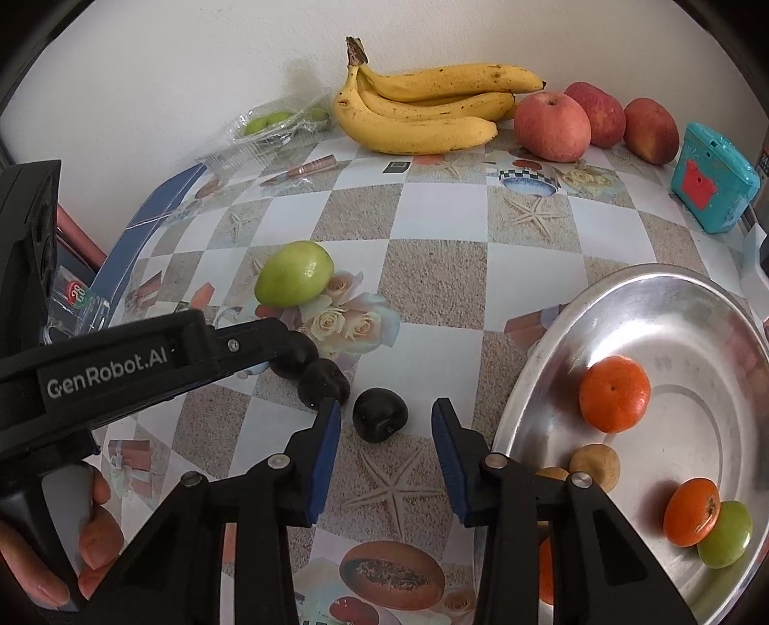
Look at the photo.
Looking through the camera, the small dark round fruit at (380, 413) is about 13.1 centimetres away.
From the image, the width of the small dark round fruit at (380, 413) is estimated at 2.6 centimetres.
